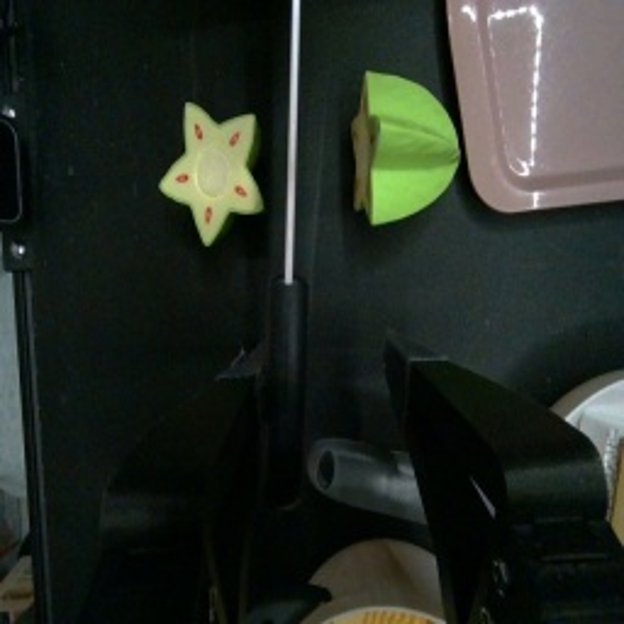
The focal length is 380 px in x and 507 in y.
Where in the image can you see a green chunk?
(408, 147)

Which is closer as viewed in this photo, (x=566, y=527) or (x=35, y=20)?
(x=566, y=527)

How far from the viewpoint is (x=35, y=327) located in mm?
221

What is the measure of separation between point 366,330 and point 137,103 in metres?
0.156

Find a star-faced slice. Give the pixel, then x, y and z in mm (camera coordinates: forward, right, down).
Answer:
(213, 171), at (175, -46, -48)

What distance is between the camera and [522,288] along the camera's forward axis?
182 millimetres

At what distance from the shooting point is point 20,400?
0.224m

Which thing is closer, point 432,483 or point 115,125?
point 432,483

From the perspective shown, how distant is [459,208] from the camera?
184 millimetres

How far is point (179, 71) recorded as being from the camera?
0.206 meters

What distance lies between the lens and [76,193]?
21.5 cm

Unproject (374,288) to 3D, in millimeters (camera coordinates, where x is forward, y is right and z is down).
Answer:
(191, 30, -8)

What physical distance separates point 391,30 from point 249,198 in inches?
3.65

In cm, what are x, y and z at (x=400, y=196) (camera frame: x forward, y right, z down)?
(15.6, 3.6, -3.5)

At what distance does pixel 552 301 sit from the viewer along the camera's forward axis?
0.180m

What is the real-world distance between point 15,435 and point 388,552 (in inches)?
8.62

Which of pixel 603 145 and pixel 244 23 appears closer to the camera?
pixel 603 145

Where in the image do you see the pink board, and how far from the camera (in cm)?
(549,98), 16.9 cm

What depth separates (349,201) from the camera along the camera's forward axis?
191 mm

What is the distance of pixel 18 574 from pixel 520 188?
0.318 metres
